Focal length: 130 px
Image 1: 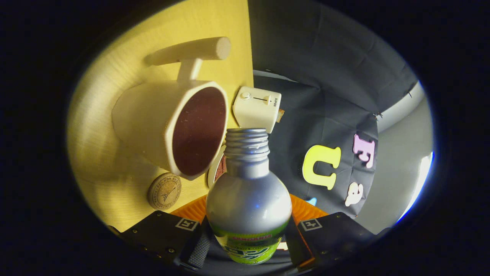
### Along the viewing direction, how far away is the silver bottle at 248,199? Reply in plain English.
Around 7.0 cm.

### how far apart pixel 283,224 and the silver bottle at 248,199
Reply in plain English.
Somewhere around 3.9 cm.

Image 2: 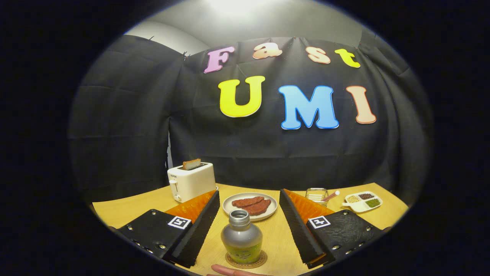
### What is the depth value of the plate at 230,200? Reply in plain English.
Estimated at 41.6 cm.

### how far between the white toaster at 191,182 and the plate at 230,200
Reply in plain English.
Straight line: 16.6 cm.

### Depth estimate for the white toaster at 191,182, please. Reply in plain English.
Roughly 42.3 cm.

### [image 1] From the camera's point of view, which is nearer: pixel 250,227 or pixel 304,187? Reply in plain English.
Pixel 250,227 is closest.

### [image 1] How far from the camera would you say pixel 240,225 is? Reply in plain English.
6.4 cm, roughly.

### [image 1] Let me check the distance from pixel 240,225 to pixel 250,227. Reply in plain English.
0.7 cm or so.

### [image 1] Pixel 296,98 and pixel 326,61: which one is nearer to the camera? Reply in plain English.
pixel 326,61

